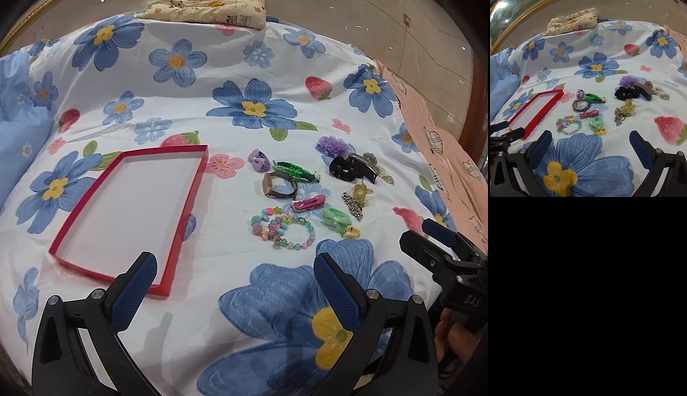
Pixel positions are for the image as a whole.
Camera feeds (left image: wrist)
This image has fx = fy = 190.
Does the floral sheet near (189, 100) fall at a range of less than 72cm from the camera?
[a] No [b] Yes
b
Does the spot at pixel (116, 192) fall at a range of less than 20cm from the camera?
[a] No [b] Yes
a
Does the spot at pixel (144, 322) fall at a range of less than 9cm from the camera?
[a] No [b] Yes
a
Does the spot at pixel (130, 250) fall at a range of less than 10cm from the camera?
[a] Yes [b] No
b
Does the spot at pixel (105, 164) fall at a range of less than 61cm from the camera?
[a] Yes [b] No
a
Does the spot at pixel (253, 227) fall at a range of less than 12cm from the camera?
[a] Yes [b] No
b
